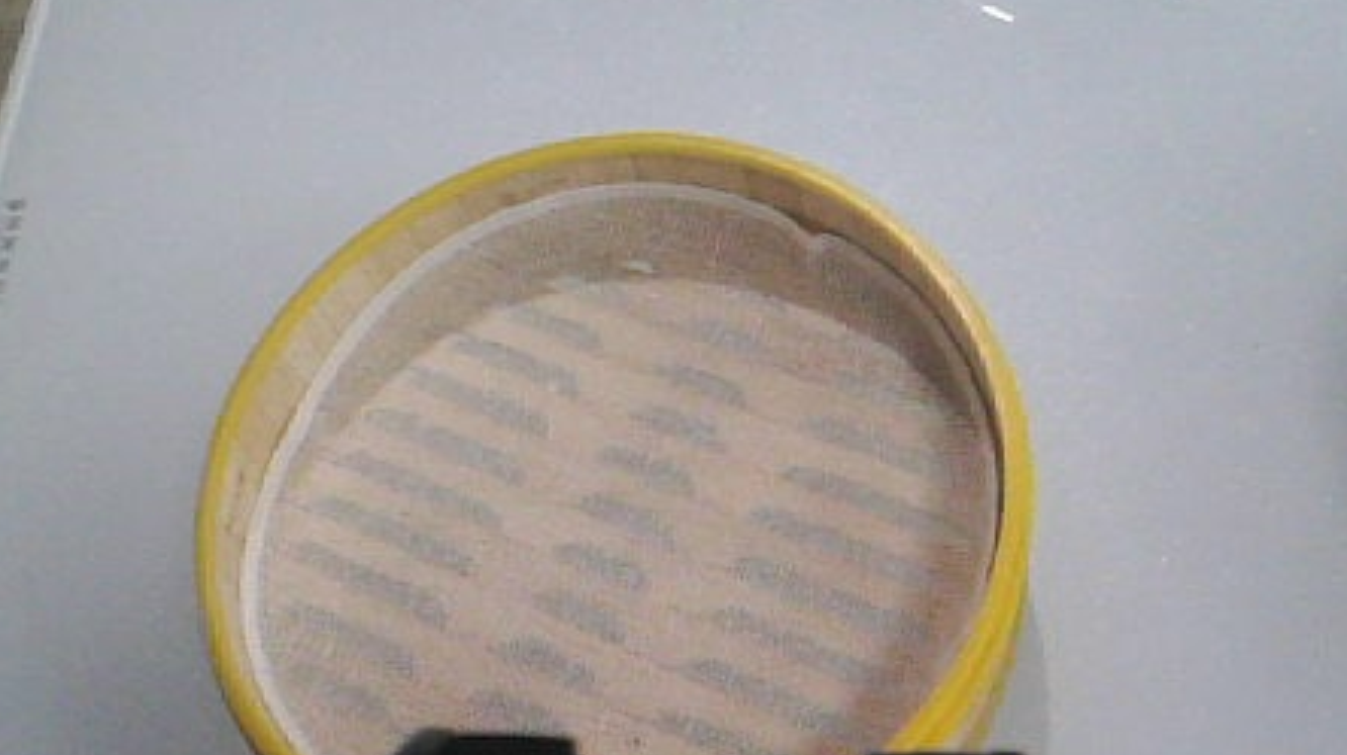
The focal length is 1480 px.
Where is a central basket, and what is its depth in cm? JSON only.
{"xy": [626, 453], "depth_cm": 44.8}
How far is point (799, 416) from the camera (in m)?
0.438
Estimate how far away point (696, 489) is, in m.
0.438
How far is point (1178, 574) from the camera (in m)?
0.424
